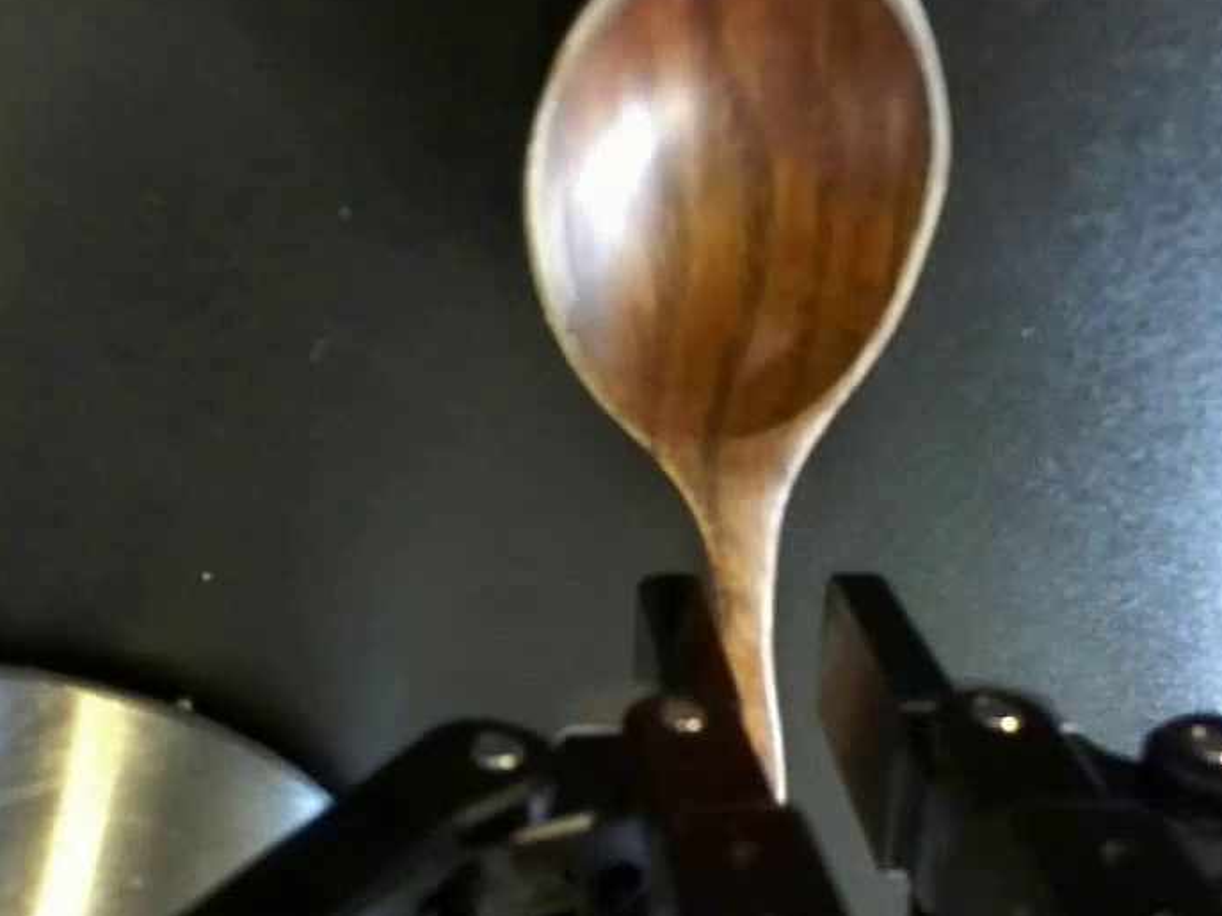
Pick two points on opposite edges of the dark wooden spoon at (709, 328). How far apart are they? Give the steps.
Physical size ≈ 3.7 cm
Edges: (534, 280), (868, 372)
Size in pixels = sqrt((868 - 534)^2 + (372 - 280)^2) = 346 px
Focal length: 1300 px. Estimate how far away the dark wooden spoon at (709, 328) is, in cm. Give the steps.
Distance from the camera = focal length * physical size / size in pixels = 1300 * 3.7 / 346 = 13.9 cm
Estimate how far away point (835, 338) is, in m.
0.139
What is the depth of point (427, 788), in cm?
11.4
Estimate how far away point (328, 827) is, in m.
0.109
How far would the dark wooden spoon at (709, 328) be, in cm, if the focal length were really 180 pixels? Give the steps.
Distance from the camera = focal length * physical size / size in pixels = 180 * 3.7 / 346 = 1.9 cm
